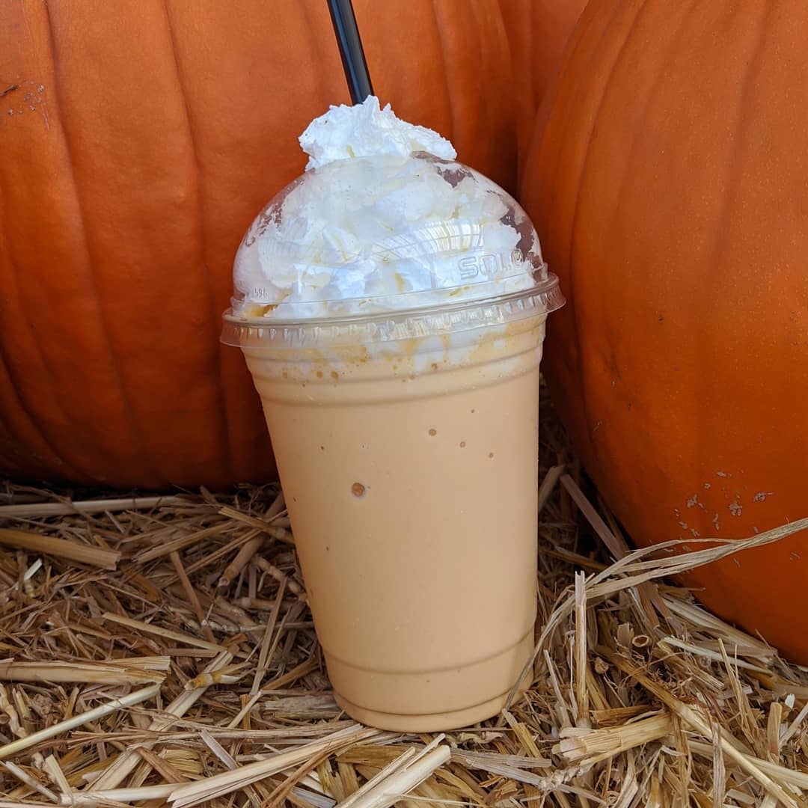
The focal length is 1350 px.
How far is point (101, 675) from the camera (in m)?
0.443
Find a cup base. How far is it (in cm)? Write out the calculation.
Position in the image: (431, 692)
Endpoints: (337, 703), (531, 677)
Size in pixels = √((531 - 337)² + (703 - 677)²) = 196 px
True size ≈ 6.3 cm
Depth = focal length × true size / size in pixels = 1350 × 6.3 / 196 = 43.4 cm
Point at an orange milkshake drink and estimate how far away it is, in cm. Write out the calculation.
Position in the image: (402, 412)
Endpoints: (372, 97), (435, 727)
Size in pixels = √((435 - 372)² + (727 - 97)²) = 633 px
True size ≈ 19.4 cm
Depth = focal length × true size / size in pixels = 1350 × 19.4 / 633 = 41.4 cm
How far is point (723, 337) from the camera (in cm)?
41.3
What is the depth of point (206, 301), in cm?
49.2
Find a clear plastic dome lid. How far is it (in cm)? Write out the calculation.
Position in the image: (385, 244)
Endpoints: (238, 256), (533, 232)
Size in pixels = √((533 - 238)² + (256 - 232)²) = 296 px
True size ≈ 8.8 cm
Depth = focal length × true size / size in pixels = 1350 × 8.8 / 296 = 40.1 cm
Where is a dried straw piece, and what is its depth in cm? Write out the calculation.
Position in the image: (157, 727)
Endpoints: (95, 790), (230, 653)
Size in pixels = √((230 - 95)² + (790 - 653)²) = 192 px
True size ≈ 6.2 cm
Depth = focal length × true size / size in pixels = 1350 × 6.2 / 192 = 43.6 cm
